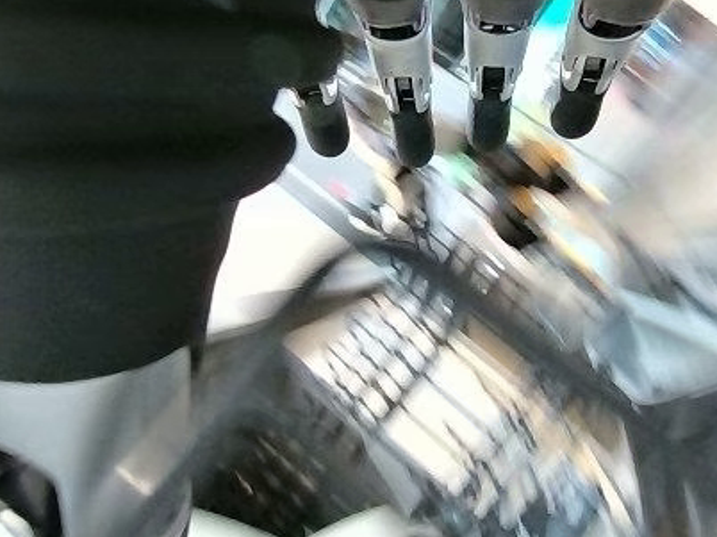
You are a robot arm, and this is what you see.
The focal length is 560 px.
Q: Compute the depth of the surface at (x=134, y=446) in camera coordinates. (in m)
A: 0.081 metres.
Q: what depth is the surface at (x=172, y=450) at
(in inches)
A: 3.3 inches.
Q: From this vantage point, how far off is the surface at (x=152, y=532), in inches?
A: 3.6 inches.
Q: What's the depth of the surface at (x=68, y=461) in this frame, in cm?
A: 7.8 centimetres.
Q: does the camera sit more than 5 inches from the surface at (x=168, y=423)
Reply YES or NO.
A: NO.
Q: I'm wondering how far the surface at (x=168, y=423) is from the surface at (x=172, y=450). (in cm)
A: 0.6 centimetres.
